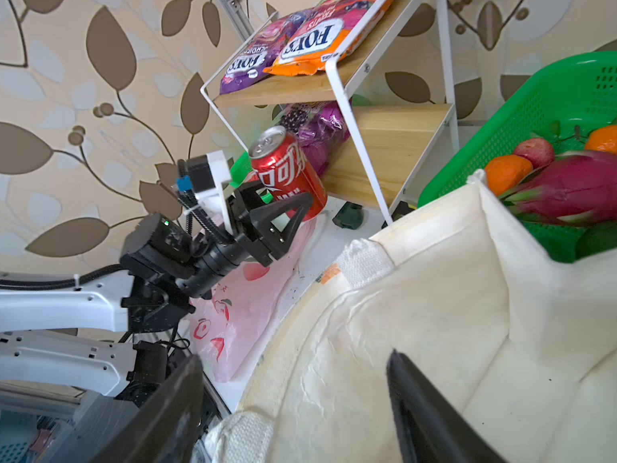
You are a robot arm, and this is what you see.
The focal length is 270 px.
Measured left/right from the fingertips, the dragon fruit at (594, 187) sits 36.4 centimeters to the right.
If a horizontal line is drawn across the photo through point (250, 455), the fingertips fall above it.
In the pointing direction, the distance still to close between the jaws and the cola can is 25.9 centimeters.
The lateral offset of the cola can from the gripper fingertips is 0.6 centimeters to the left.
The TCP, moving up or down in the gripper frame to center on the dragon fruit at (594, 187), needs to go 2.9 centimeters down.
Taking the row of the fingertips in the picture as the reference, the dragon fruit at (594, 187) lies above it.
